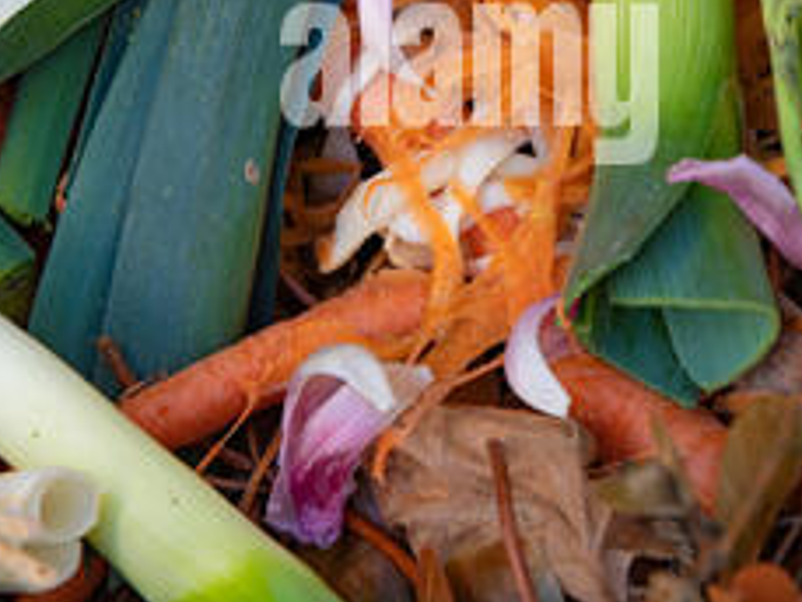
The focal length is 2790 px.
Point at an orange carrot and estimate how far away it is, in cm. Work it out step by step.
Pixel: (274, 358)
Edges: (138, 425), (429, 281)
Apparent size = sqrt((429 - 138)^2 + (425 - 281)^2) = 325 px
Actual size ≈ 7.2 cm
Distance from the camera = focal length * actual size / apparent size = 2790 * 7.2 / 325 = 61.8 cm
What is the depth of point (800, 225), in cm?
59.6
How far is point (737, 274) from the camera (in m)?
0.591
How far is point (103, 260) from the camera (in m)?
0.644
